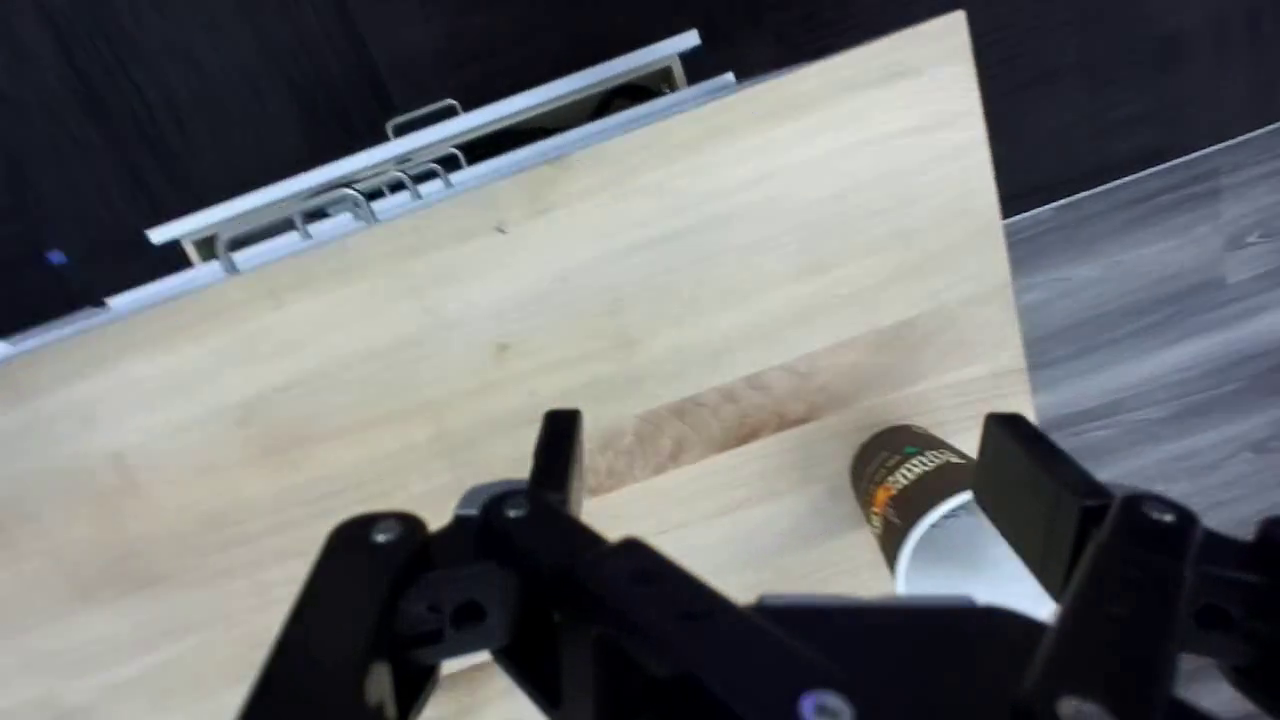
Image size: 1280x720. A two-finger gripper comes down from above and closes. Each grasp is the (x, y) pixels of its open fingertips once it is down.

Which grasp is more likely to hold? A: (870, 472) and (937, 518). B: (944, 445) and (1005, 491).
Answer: A

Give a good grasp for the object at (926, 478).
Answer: [[861, 561], [968, 460]]

